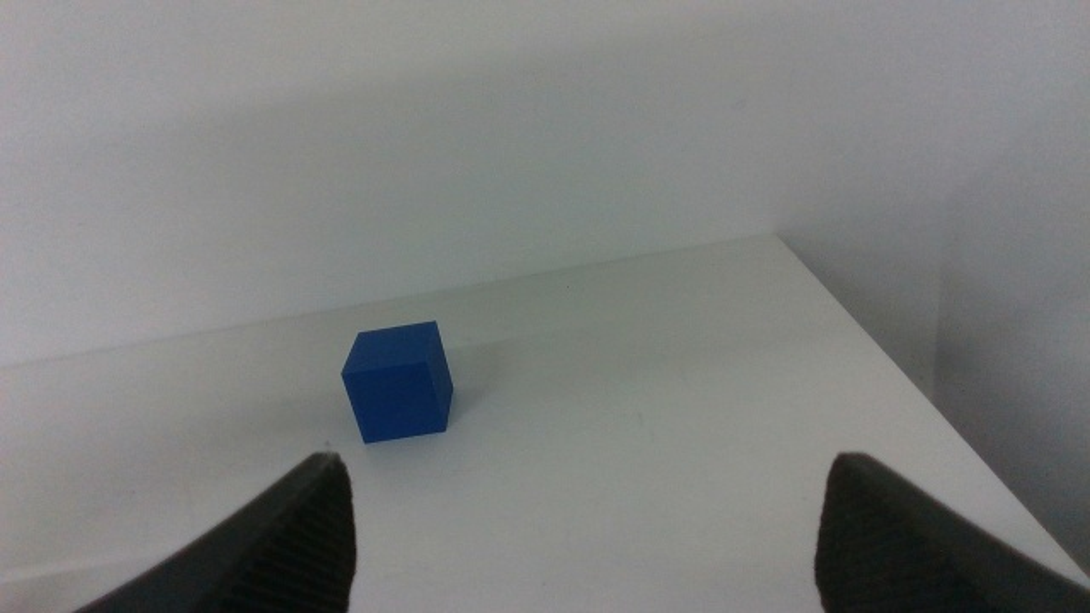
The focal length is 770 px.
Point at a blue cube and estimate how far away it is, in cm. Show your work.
Pixel: (397, 382)
Edges: (389, 329), (406, 436)
Apparent size = sqrt((406 - 389)^2 + (436 - 329)^2) = 108 px
True size ≈ 6.7 cm
Distance = focal length * true size / apparent size = 770 * 6.7 / 108 = 47.8 cm
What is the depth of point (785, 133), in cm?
62.8
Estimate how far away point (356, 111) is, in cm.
60.0
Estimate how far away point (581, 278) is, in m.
0.642
